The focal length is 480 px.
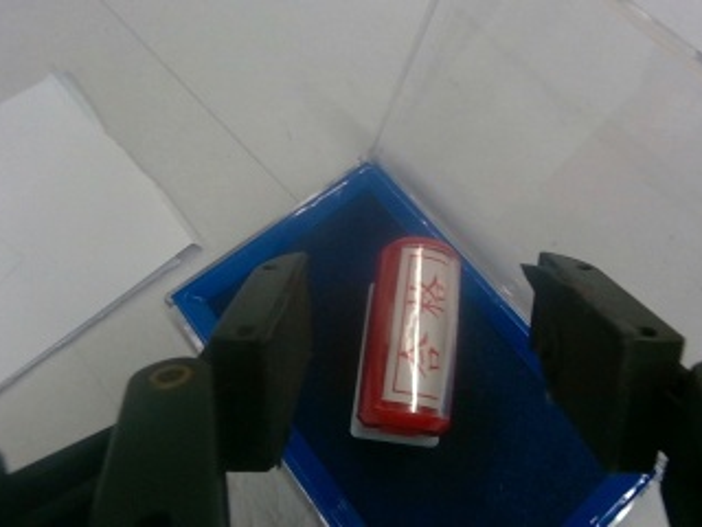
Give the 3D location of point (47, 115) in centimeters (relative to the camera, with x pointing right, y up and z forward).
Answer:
(-12.4, 6.1, 20.1)

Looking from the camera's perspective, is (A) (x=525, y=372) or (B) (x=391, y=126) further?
(B) (x=391, y=126)

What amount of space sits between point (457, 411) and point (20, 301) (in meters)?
0.152

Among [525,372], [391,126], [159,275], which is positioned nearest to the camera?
[525,372]

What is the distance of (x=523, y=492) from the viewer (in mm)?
131

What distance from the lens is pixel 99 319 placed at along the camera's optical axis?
0.169 meters

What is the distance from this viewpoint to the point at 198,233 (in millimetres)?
180

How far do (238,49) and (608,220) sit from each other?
0.562ft

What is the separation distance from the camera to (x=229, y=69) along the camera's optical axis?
0.209 metres

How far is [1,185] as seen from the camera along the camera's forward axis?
189 mm

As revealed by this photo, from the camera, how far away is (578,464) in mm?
133

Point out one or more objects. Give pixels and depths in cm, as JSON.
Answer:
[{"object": "blue box", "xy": [529, 462], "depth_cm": 13.4}, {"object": "red stamp", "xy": [411, 334], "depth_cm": 11.5}]

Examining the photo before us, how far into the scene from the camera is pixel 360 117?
19.7 cm

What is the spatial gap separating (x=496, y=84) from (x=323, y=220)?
0.337ft

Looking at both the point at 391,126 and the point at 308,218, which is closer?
the point at 308,218

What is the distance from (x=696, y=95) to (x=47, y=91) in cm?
27.6

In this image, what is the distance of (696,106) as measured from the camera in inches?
7.66

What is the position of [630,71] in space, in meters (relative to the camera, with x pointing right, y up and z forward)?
(0.124, 0.085, 0.202)
